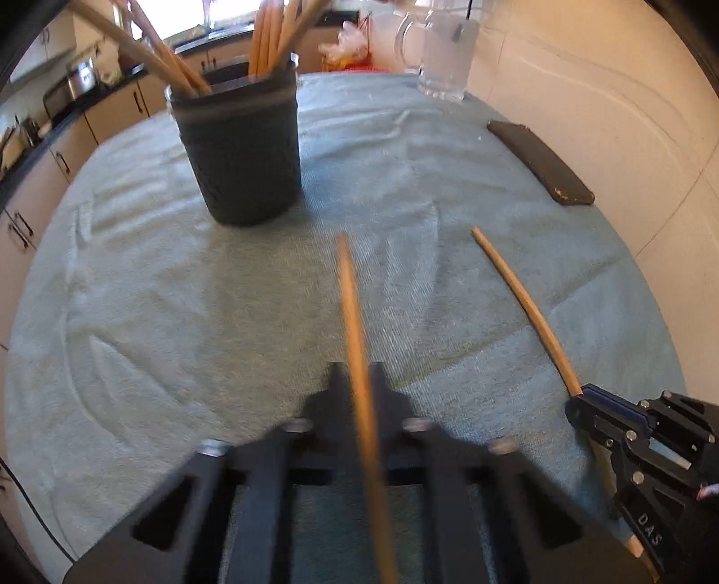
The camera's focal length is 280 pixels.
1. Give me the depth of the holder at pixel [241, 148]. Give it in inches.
approximately 5 in
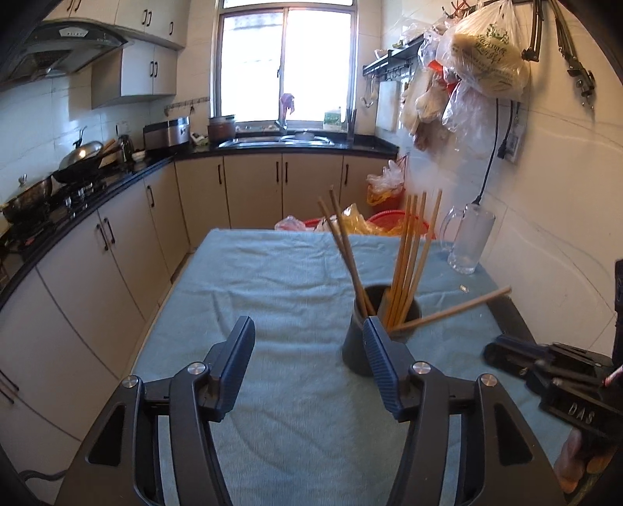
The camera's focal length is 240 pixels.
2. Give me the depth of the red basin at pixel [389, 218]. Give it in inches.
approximately 39 in
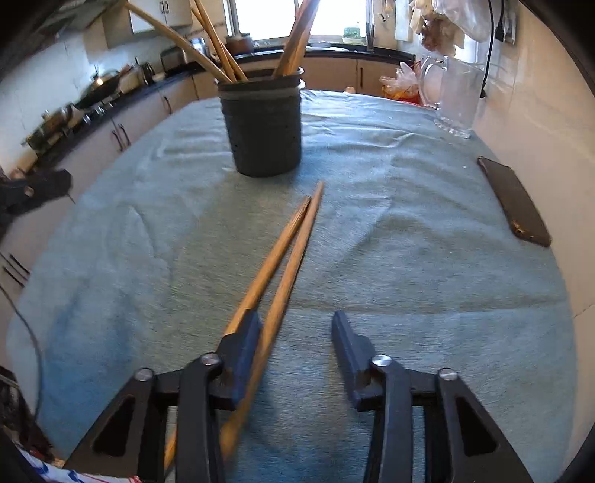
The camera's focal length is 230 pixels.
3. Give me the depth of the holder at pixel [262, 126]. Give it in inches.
approximately 7 in
